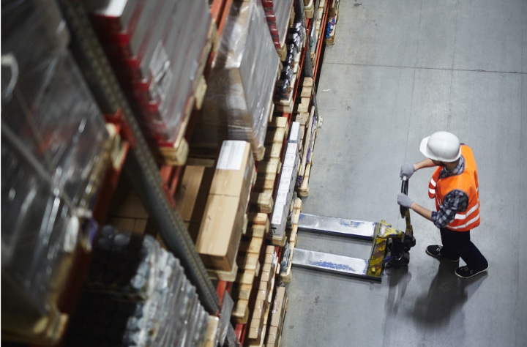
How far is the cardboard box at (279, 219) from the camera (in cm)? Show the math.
Endpoints: (282, 203), (276, 236)
Physical span: about 37.8 cm
Span in pixels = sqrt((282 - 276)^2 + (236 - 203)^2) = 34 px
Focal length: about 510 px
Depth = focal length * physical span / span in pixels = 510 * 37.8 / 34 = 567.0 cm
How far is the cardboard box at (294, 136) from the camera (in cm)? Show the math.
Endpoints: (299, 122), (299, 150)
Physical span: about 35.2 cm
Span in pixels = 150 - 122 = 28 px
Depth = focal length * physical span / span in pixels = 510 * 35.2 / 28 = 641.1 cm
